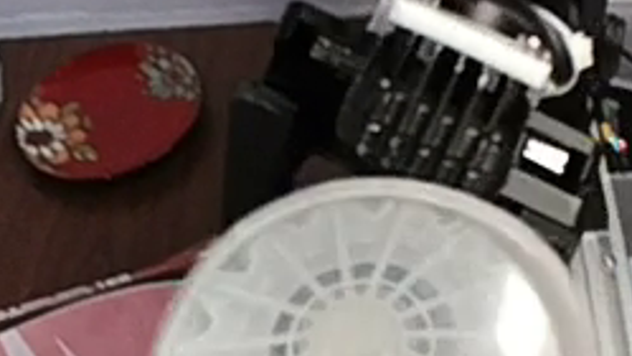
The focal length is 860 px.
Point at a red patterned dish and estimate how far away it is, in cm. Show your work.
Location: (118, 108)
Endpoints: (17, 142), (198, 82)
Span in pixels = √((198 − 17)² + (142 − 82)²) = 191 px
Actual span ≈ 15.6 cm
Distance from the camera = focal length × actual span ÷ span in pixels = 860 × 15.6 ÷ 191 = 70.2 cm
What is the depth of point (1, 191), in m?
0.67
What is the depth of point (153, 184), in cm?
64.9
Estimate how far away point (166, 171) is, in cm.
65.5
